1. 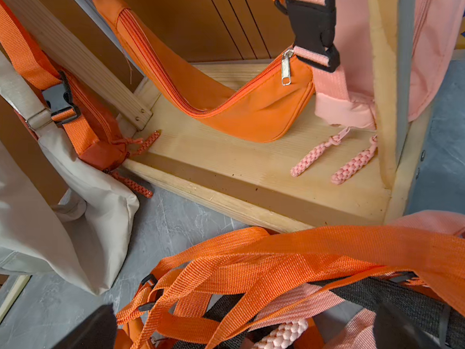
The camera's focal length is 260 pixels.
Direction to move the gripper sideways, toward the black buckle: right.
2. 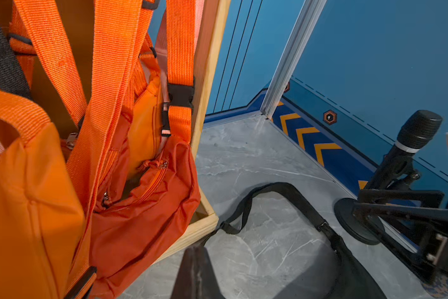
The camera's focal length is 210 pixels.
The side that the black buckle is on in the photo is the left.
